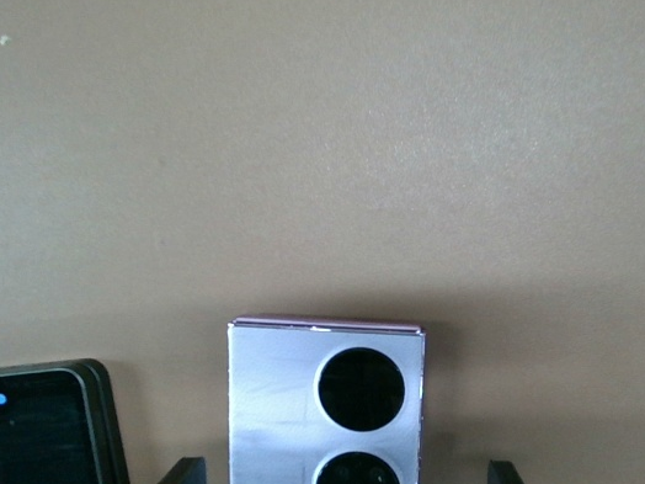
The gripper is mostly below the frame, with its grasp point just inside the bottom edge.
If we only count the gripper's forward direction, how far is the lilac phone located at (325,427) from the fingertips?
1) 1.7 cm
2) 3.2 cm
1
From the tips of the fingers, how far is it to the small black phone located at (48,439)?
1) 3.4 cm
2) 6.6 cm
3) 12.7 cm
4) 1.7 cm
3
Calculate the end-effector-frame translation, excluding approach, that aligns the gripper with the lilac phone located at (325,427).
Left: 1.0 cm / up: 0.9 cm.
